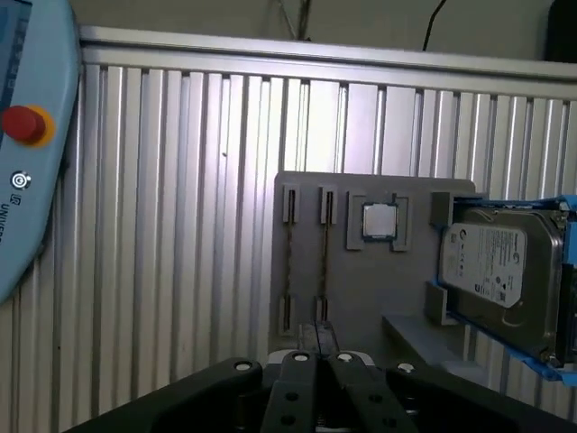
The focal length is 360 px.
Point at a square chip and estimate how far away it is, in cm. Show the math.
Position in the image: (379, 221)
Edge pixels: (378, 239), (380, 204)
Apparent size = sqrt((380 - 378)^2 + (239 - 204)^2) = 35 px
True size: about 3.5 cm
Depth = focal length * true size / apparent size = 360 * 3.5 / 35 = 36.0 cm
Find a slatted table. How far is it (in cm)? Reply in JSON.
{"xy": [180, 225], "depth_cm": 36.0}
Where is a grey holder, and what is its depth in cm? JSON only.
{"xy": [361, 271], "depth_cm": 36.3}
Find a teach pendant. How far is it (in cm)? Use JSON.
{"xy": [27, 135], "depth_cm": 29.9}
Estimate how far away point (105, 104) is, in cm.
35.2
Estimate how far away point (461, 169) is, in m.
0.37
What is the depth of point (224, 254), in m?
0.36
